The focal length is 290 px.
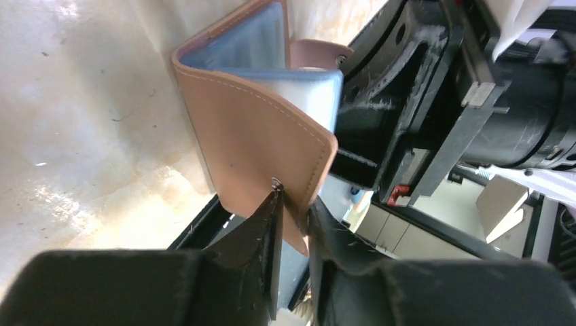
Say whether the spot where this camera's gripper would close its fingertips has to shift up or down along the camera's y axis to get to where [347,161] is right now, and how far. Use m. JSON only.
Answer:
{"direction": "up", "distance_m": 0.020}

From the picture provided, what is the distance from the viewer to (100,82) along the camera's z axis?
0.10 metres

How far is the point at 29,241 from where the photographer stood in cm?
10.5

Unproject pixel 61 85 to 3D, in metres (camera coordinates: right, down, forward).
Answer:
(-0.074, -0.025, 0.092)

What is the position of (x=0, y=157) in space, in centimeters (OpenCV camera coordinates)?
(-8.8, -0.2, 8.7)

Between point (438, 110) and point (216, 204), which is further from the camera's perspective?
point (216, 204)

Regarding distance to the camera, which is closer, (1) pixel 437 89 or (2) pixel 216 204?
(1) pixel 437 89

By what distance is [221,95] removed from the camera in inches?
4.46

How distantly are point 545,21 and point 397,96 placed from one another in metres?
0.07

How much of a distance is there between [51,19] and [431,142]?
0.14 metres

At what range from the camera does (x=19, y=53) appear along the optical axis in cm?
8.0

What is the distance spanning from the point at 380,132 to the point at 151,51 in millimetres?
113

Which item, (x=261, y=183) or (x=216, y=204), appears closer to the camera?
(x=261, y=183)

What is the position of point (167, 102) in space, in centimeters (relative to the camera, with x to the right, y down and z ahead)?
(-5.6, -2.7, 13.1)

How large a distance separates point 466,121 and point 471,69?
2.2 cm

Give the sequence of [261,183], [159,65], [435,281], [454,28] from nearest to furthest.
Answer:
[435,281], [454,28], [159,65], [261,183]

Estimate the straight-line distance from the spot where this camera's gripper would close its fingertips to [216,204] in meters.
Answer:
0.09

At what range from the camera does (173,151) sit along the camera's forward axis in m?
0.15

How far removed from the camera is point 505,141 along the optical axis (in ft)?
0.42

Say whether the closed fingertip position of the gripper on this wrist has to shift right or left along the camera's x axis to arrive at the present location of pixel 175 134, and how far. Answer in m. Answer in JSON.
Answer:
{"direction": "left", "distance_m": 0.058}

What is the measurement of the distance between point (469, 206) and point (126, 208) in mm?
4901

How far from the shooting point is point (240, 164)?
0.14m

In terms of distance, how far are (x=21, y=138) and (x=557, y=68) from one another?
199mm

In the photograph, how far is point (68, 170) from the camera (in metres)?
0.11

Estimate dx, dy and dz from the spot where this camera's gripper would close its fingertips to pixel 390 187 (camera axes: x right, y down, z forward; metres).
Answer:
(0.051, -0.006, 0.005)

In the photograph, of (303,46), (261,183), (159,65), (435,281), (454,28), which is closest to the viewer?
(435,281)

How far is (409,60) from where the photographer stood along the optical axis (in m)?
0.11
